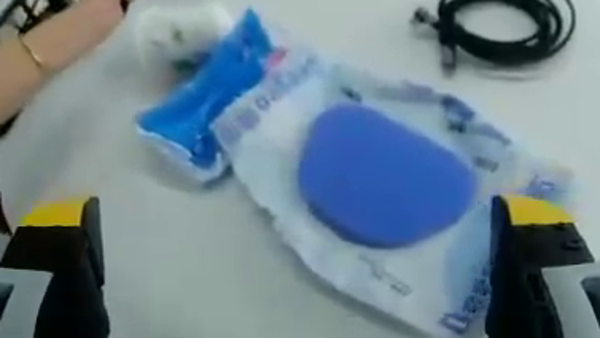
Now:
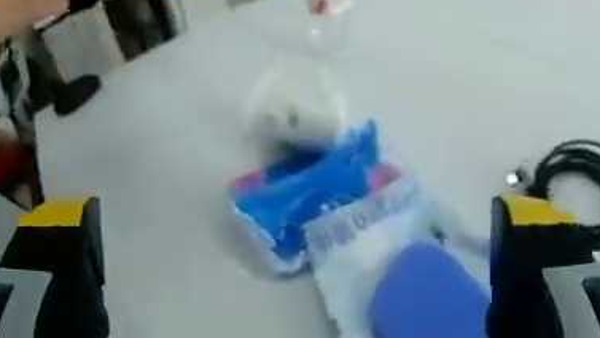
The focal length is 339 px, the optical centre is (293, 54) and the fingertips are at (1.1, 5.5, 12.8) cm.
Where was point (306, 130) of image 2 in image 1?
[193, 41]
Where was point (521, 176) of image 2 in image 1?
[422, 16]
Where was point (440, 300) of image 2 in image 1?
[374, 158]
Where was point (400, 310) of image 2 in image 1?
[334, 180]
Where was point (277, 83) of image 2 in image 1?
[158, 11]
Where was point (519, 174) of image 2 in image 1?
[420, 15]
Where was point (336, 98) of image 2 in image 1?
[214, 4]
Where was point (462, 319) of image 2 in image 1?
[407, 173]
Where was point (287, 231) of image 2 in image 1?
[203, 143]
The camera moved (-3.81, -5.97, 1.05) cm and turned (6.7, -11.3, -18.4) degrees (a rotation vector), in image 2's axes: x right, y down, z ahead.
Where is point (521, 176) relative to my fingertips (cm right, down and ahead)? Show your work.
Match in image 1: (422, 16)
Lens distortion: too large to triangulate
Depth by eye ≈ 22.2 cm
Right of the camera ≈ 18.9 cm
Down from the camera ≈ 10.1 cm
Offset = (right, down, depth) - fingertips = (18.9, 10.1, 22.2) - (1.1, 5.5, 12.8) = (17.8, 4.6, 9.4) cm
If I closed now, would that point be between the fingertips? no
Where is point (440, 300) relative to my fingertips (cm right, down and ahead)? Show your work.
Match in image 1: (374, 158)
Lens distortion: too large to triangulate
Depth by eye ≈ 15.5 cm
Right of the camera ≈ 9.1 cm
Down from the camera ≈ 15.3 cm
Offset = (right, down, depth) - fingertips = (9.1, 15.3, 15.5) - (1.1, 5.5, 12.8) = (8.0, 9.8, 2.7) cm
If I closed now, would that point be between the fingertips? no
